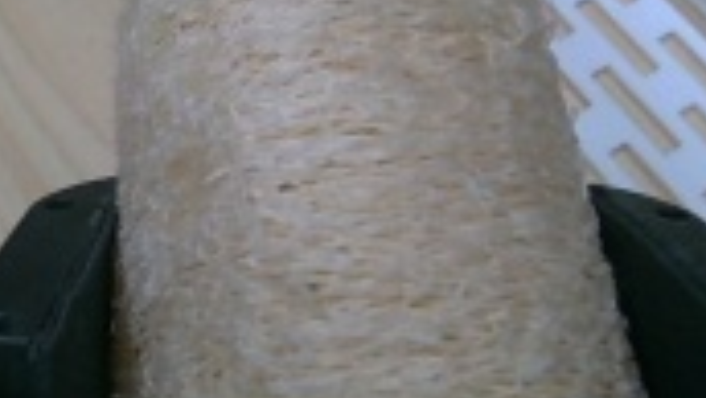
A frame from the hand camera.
[INFO] the beige loofah roll at (363, 285) camera depth: 7.0 cm
[INFO] straight-line distance the beige loofah roll at (363, 285) to the surface at (34, 75): 12.7 cm
[INFO] the surface at (445, 371) observed depth: 6.7 cm
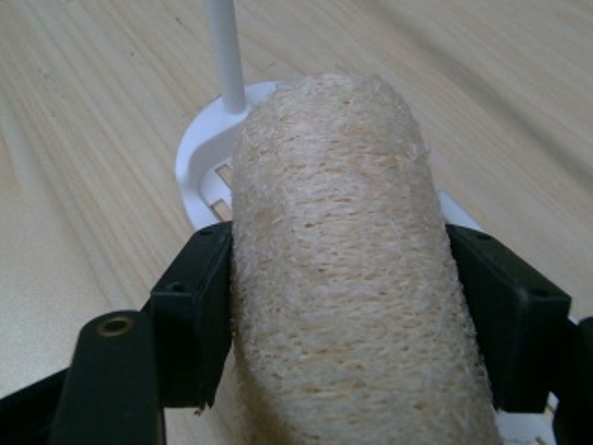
[INFO] the surface at (123, 82) camera depth: 16.0 cm
[INFO] straight-line distance the surface at (345, 38) to the surface at (399, 60): 2.5 cm
[INFO] the surface at (399, 60) observed depth: 16.9 cm
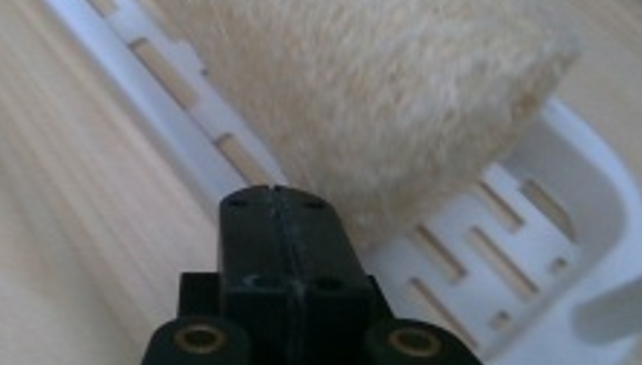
[INFO] the slotted soap dish at (591, 204) camera depth: 13.7 cm
[INFO] straight-line distance the slotted soap dish at (591, 204) to the surface at (279, 331): 8.7 cm
[INFO] the surface at (279, 331) observed depth: 7.4 cm
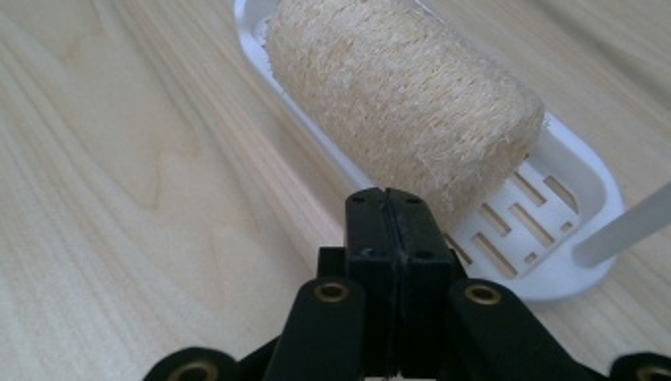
[INFO] the surface at (636, 156) camera depth: 15.6 cm
[INFO] straight-line distance the surface at (314, 16) to the white slotted tray at (563, 226): 10.4 cm
[INFO] the white slotted tray at (563, 226) observed depth: 14.2 cm
